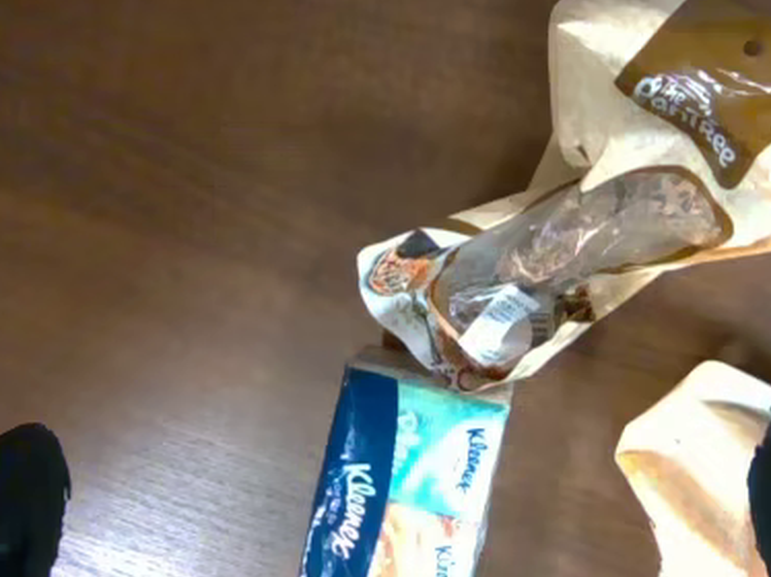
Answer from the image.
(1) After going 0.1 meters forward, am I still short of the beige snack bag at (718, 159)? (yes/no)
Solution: yes
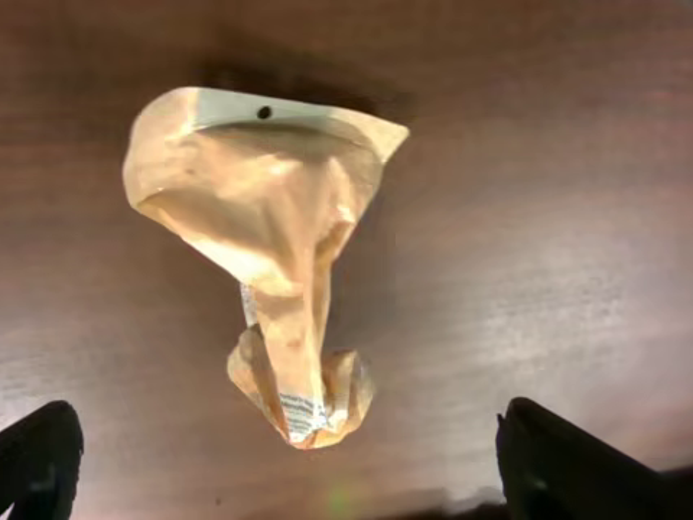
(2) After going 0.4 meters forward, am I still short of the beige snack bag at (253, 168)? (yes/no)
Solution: no
